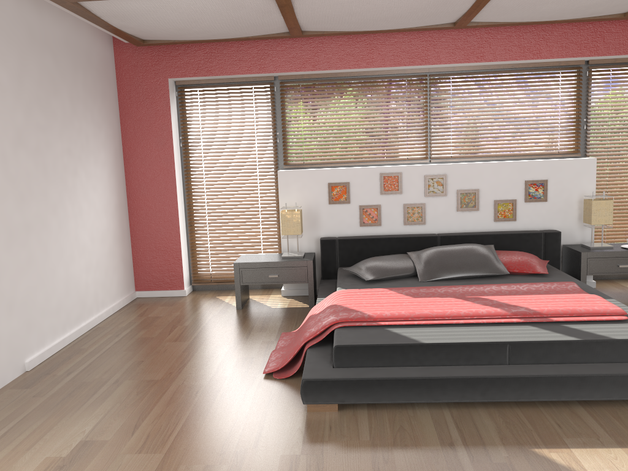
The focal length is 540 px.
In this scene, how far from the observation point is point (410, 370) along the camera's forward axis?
285 centimetres

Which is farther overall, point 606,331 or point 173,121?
point 173,121

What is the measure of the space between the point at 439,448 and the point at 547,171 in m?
3.34

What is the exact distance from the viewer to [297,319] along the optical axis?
447 cm

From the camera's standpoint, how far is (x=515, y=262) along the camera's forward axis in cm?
438

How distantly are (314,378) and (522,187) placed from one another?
3.14 meters

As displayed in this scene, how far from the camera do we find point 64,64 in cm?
418

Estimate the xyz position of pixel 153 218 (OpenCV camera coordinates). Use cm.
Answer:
(-157, -17, 532)

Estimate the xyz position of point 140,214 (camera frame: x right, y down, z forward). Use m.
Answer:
(-1.69, -0.20, 5.32)

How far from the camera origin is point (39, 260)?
3.76 m

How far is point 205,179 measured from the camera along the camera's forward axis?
5427 mm

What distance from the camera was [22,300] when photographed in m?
3.55

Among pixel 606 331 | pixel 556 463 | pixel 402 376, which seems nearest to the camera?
pixel 556 463

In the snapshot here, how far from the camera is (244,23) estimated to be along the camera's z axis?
4124mm

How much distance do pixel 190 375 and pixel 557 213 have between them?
11.7 feet

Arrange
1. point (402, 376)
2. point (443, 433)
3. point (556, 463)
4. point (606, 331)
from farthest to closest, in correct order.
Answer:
point (606, 331) > point (402, 376) > point (443, 433) > point (556, 463)

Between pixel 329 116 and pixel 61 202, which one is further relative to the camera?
pixel 329 116

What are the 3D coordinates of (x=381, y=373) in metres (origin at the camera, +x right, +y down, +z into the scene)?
(0.35, 0.71, 2.82)

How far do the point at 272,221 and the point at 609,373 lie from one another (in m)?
3.41

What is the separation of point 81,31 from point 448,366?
388 centimetres

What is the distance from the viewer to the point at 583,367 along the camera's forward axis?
2.78 m

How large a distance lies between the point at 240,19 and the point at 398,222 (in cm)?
225

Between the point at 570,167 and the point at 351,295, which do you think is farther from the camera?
the point at 570,167
